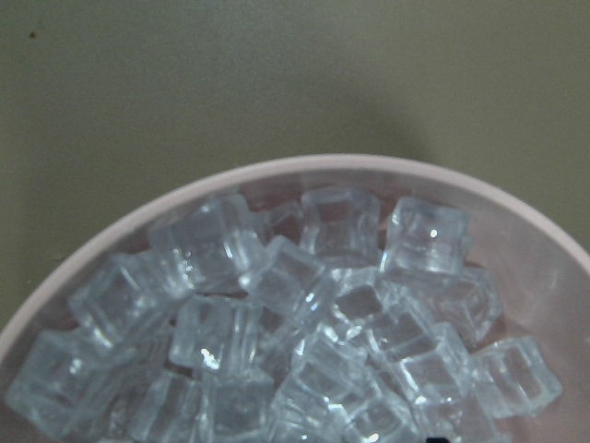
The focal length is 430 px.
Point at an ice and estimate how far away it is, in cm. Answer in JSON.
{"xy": [341, 216], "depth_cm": 13.7}
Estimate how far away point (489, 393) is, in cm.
16.2
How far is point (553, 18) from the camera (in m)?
0.207
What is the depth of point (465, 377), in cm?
16.1
